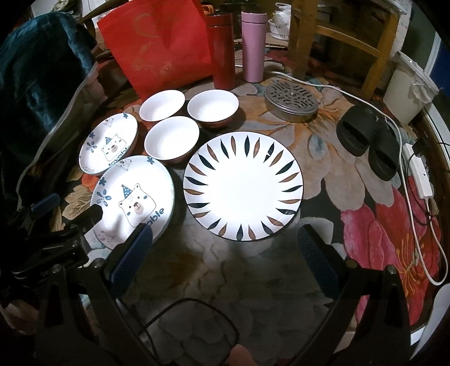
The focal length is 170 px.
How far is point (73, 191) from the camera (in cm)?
32.9
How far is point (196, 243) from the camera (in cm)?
26.6
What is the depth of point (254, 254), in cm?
25.0
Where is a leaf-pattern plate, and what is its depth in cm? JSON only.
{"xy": [243, 186], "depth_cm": 30.2}
